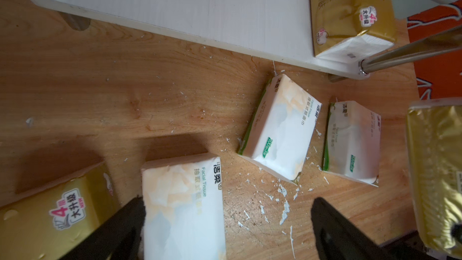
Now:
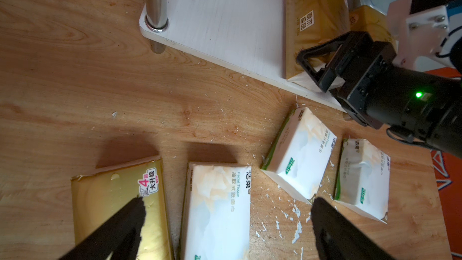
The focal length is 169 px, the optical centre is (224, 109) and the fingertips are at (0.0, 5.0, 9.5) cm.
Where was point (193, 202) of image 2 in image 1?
[147, 215]
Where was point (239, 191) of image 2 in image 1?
[205, 190]
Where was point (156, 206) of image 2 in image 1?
[85, 237]
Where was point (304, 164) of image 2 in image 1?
[284, 142]
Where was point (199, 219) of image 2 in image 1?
[156, 233]
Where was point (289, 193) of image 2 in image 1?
[272, 174]
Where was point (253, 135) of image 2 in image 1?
[225, 116]
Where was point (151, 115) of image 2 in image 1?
[85, 113]
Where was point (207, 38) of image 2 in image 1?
out of view
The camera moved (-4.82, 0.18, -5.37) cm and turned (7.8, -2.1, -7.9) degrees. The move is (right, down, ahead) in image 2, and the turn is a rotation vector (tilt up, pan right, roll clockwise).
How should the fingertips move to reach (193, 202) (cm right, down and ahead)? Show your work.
In image 1: (147, 215)
Lens distortion: small
Corrected for the turn = (147, 215) rotated by (-7.8, 2.1, 7.9) degrees = (131, 235)
Parallax in x = 131 − 193 = -62 px
Pixels from centre = 131 − 224 = -93 px
Depth = (focal length × move right − pixels from centre × move ahead) / parallax = (169 × (-4.82) − (-93) × (-5.37)) / (-62) = (-814.58 − 499.41) / (-62) = -1313.99 / (-62) = 21.2 cm
Right of the camera ≈ -3.9 cm
Down from the camera ≈ 10.9 cm
Offset = (right, down, depth) − fingertips = (-3.9, 10.9, 21.2) − (0.0, 5.0, 9.5) = (-3.9, 5.9, 11.7) cm
If I closed now, would that point be between the fingertips? no
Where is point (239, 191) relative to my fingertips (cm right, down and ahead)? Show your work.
In image 1: (205, 190)
Lens distortion: small
Corrected for the turn = (205, 190) rotated by (-7.8, 2.1, 7.9) degrees = (197, 217)
Parallax in x = 197 − 239 = -42 px
Pixels from centre = 197 − 224 = -27 px
Depth = (focal length × move right − pixels from centre × move ahead) / parallax = (169 × (-4.82) − (-27) × (-5.37)) / (-42) = (-814.58 − 144.99) / (-42) = -959.57 / (-42) = 22.8 cm
Right of the camera ≈ 1.9 cm
Down from the camera ≈ 10.4 cm
Offset = (right, down, depth) − fingertips = (1.9, 10.4, 22.8) − (0.0, 5.0, 9.5) = (1.9, 5.4, 13.3) cm
If I closed now, would that point be between the fingertips? no
